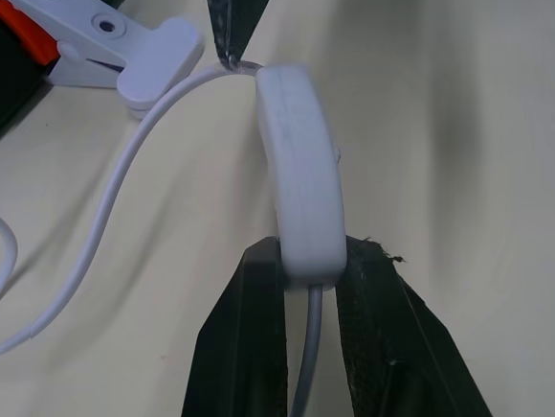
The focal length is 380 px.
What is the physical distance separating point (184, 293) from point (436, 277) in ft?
0.323

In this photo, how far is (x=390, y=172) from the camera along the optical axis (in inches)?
6.49

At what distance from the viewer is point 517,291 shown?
5.14 inches

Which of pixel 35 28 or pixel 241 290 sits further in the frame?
pixel 35 28

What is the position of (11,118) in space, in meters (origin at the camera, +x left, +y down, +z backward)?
(0.167, -0.057, -0.235)

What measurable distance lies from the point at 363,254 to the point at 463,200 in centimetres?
9.3

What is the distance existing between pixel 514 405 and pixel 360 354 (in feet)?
0.250

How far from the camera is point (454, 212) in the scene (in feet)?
0.492

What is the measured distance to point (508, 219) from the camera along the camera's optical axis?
0.144m

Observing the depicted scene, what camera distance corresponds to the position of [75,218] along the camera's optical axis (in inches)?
7.28

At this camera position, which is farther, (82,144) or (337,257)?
(82,144)

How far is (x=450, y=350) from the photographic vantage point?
6.4 cm

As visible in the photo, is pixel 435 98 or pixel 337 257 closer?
pixel 337 257

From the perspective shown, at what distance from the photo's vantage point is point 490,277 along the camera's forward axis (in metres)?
0.135

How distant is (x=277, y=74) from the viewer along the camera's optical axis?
89mm

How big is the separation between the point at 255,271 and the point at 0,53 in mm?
220

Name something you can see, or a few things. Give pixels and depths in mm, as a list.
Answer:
- small white plastic inline switch (301,187): 77 mm

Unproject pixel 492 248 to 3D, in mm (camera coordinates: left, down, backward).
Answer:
(-80, 15, -140)
